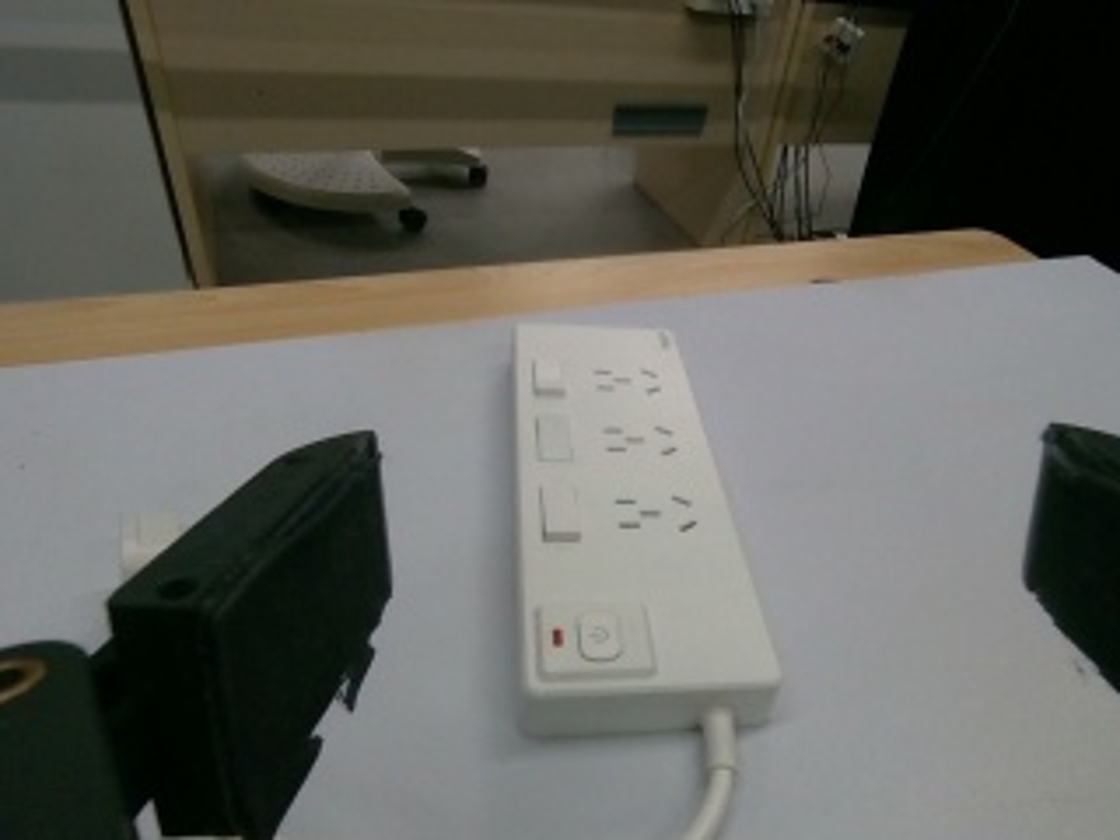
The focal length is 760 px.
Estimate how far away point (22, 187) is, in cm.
118.6
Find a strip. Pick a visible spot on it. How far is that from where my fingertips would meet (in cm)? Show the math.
Where the fingertips would meet: at (692, 470), depth ~ 11.4 cm
Strip: at (614, 509), depth ~ 30.2 cm
Ahead = object depth - fingertip depth = 30.2 - 11.4 = 18.8 cm
Right of the fingertips ~ -1.5 cm
Down from the fingertips ~ 2.8 cm
Straight-line distance = sqrt(ahead**2 + right**2 + down**2) = sqrt(18.8**2 + (-1.5)**2 + 2.8**2) = 19.1 cm
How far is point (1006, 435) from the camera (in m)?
0.423
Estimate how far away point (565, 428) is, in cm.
33.5
